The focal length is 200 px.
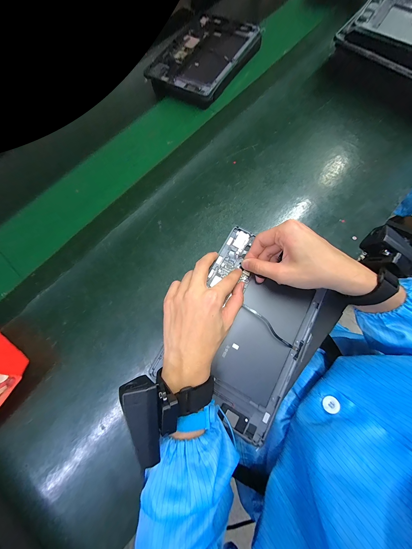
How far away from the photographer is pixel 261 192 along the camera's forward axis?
0.38 meters

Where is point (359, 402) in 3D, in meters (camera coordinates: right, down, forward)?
(0.186, 0.156, 0.244)

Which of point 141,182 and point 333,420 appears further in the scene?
point 141,182

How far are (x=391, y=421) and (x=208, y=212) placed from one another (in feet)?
1.21

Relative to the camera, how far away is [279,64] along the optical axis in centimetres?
46.9

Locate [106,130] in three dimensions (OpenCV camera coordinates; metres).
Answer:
(-0.248, -0.360, 0.505)

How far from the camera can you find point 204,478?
19.1 centimetres

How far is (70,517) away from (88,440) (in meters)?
0.08

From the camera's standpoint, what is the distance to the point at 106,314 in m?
0.32

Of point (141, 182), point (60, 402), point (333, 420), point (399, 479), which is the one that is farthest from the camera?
point (141, 182)

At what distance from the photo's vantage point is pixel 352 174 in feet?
1.25

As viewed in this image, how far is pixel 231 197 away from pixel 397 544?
1.411ft

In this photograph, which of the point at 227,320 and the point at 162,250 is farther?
the point at 162,250

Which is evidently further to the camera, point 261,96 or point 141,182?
point 261,96

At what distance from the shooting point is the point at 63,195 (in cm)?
38.6

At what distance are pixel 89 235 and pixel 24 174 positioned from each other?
13.01 inches

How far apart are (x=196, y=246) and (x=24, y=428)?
0.36 meters

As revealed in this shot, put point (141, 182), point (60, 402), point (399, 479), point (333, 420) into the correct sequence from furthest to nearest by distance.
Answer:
1. point (141, 182)
2. point (60, 402)
3. point (333, 420)
4. point (399, 479)

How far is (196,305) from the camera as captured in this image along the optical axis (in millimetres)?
231

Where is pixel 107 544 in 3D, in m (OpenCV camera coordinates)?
(-0.119, 0.325, 0.240)

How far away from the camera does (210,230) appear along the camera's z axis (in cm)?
35.8

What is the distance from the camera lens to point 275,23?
58.2 centimetres

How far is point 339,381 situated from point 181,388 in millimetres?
214
